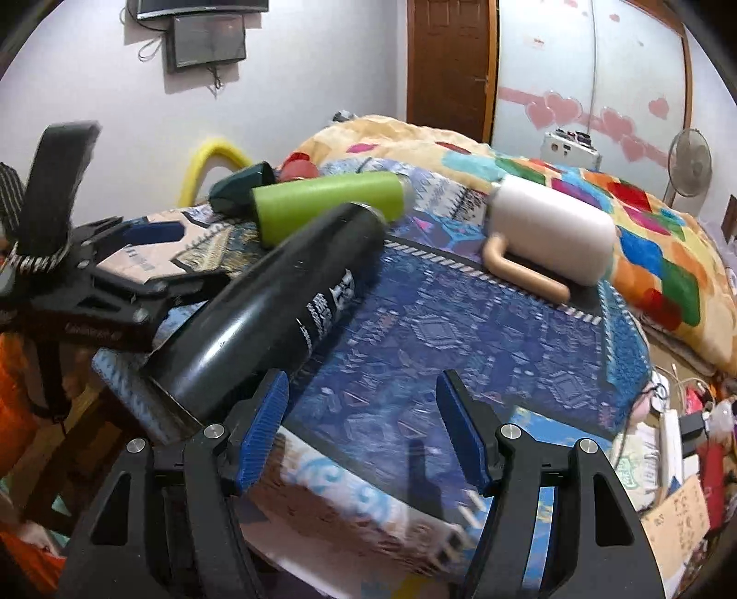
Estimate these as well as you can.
how about pixel (565,145), is it farther than 800 mm from the camera -> Yes.
For this image, determine the depth of pixel (445,343). Give it in mm. -> Around 189 mm.
What depth does the camera see pixel (480,241) at? Give it in mm. -> Around 302 mm.
Give the 3D distance separating pixel (480,241) and pixel (305,375). Give it in mm. -> Around 247 mm.
Distance of pixel (282,509) from camera < 70 mm? -> No.
If you measured straight from pixel (565,145) to pixel (356,190) with a ruler, what would you get? Give it in mm. -> Around 1656 mm.
Depth estimate for pixel (356,190), please. Give it in mm. -> Around 284 mm.
